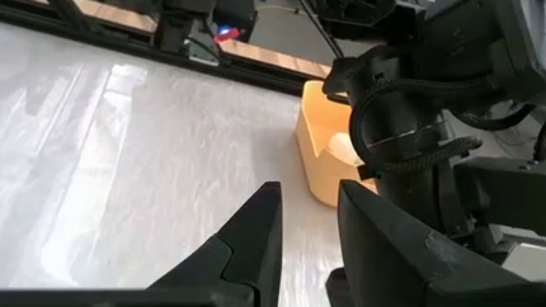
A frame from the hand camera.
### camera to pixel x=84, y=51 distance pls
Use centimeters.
Around 62.8 centimeters

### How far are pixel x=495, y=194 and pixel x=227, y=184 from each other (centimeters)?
Around 32.1 centimeters

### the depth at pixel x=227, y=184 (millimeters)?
Around 495 millimeters

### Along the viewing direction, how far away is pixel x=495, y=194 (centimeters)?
Around 22.7 centimeters

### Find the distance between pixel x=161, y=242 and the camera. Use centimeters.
Around 39.7 centimeters

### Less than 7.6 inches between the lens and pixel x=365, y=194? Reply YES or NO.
YES

